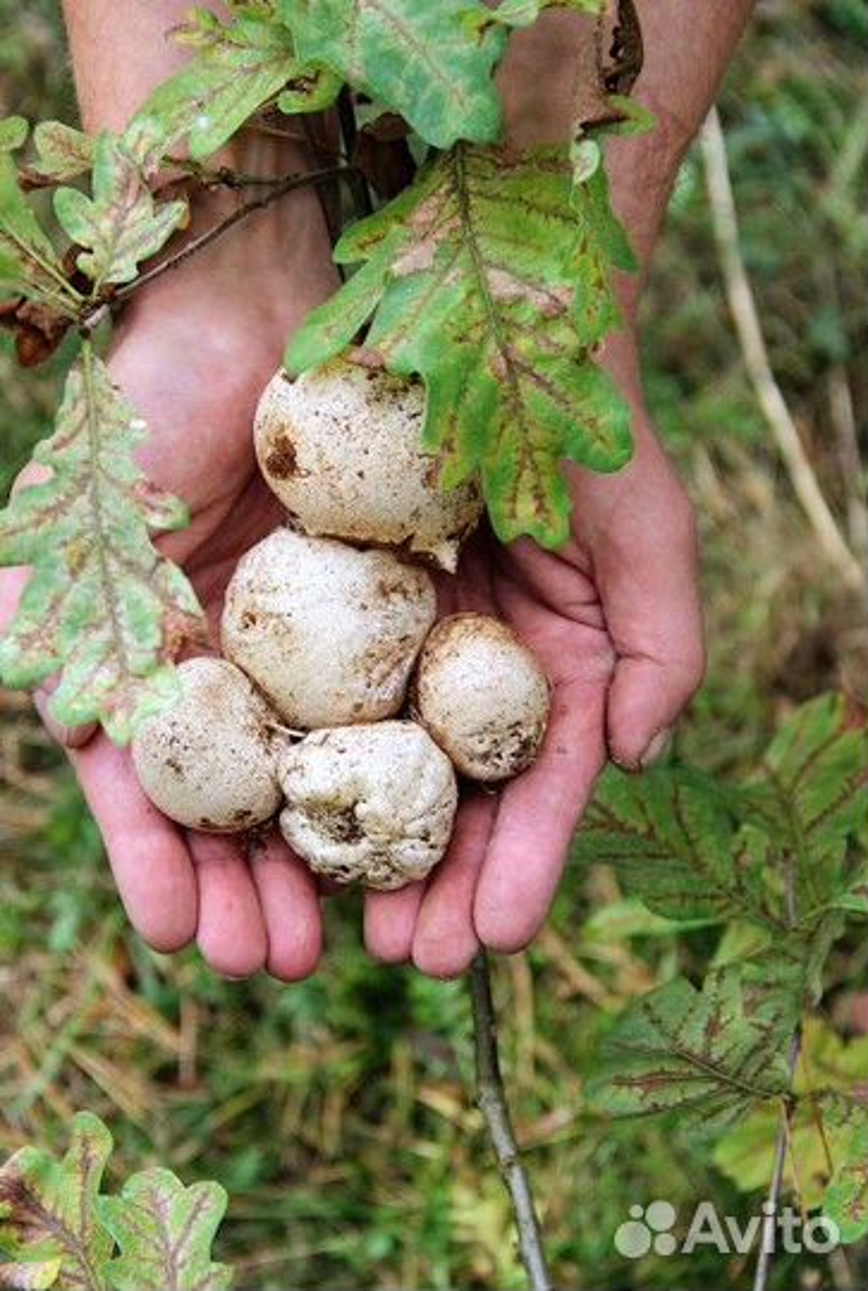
- Judging by the image, how wide do you think the yellowing leaf at pixel (493, 323) is? Use a full sentence.
- A gripper closing on the yellowing leaf at pixel (493, 323) needs an opening of about 3.3 in.
